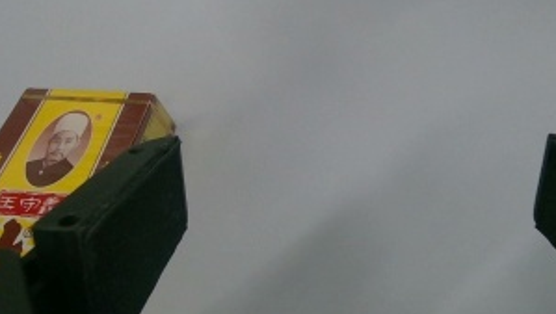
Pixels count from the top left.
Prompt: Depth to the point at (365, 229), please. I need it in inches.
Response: 5.8 in

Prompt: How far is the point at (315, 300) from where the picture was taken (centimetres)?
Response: 14.0 cm

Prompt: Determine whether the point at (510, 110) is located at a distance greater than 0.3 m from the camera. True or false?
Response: False

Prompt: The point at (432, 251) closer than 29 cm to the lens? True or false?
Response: True

